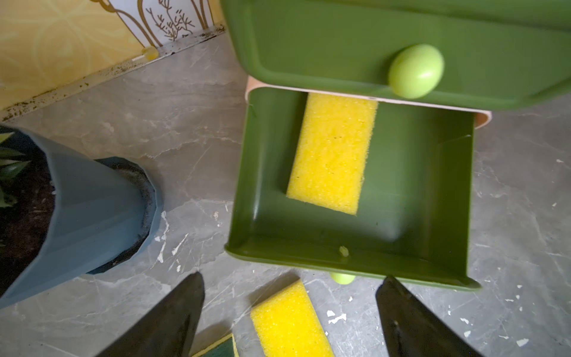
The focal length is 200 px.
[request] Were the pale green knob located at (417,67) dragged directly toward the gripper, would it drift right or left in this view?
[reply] left
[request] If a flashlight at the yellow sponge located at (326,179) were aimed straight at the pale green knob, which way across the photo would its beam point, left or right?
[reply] right
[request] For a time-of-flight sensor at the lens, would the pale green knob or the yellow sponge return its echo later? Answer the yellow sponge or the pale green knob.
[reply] the yellow sponge
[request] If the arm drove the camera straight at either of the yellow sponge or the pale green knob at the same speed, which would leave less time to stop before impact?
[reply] the pale green knob
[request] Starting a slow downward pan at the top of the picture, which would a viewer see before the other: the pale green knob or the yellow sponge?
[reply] the pale green knob
